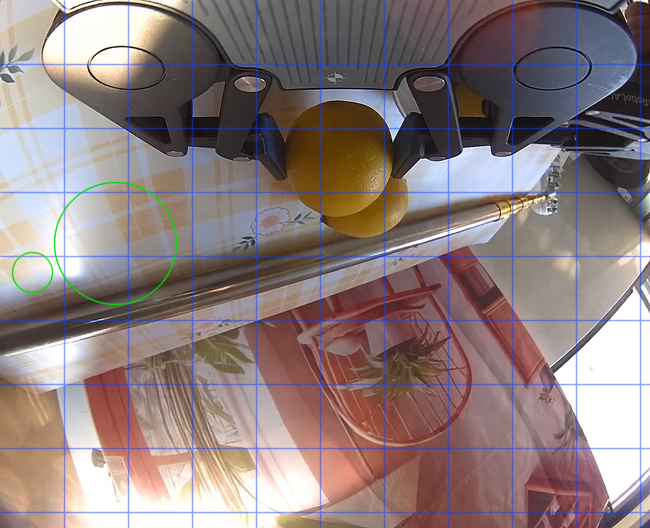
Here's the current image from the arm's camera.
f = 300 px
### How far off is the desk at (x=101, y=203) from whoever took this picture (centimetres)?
From the lens, the desk at (x=101, y=203) is about 13.2 cm away.

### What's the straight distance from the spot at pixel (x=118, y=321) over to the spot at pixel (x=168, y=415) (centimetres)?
Straight-line distance, the spot at pixel (x=118, y=321) to the spot at pixel (x=168, y=415): 40.3 cm.

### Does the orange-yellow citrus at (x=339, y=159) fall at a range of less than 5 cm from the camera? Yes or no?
no

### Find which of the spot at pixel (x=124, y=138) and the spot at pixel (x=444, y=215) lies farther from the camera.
Looking at the spot at pixel (x=124, y=138) and the spot at pixel (x=444, y=215), the one further back is the spot at pixel (x=444, y=215).

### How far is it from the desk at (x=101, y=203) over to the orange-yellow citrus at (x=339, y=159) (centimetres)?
The segment joining the desk at (x=101, y=203) and the orange-yellow citrus at (x=339, y=159) has a length of 13.5 cm.

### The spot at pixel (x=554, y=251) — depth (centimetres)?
The range from the camera to the spot at pixel (x=554, y=251) is 110.7 cm.

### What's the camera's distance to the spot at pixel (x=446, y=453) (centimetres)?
The spot at pixel (x=446, y=453) sits 54.9 cm from the camera.

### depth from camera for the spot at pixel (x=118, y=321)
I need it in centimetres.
The spot at pixel (x=118, y=321) sits 17.9 cm from the camera.

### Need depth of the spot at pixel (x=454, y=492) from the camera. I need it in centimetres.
The spot at pixel (x=454, y=492) has a depth from the camera of 48.1 cm.

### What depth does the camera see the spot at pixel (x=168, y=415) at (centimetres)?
The distance between the lens and the spot at pixel (x=168, y=415) is 43.9 cm.

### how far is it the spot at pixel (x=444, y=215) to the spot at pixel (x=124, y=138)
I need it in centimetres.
Taking depth into account, the spot at pixel (x=444, y=215) and the spot at pixel (x=124, y=138) are 34.5 cm apart.

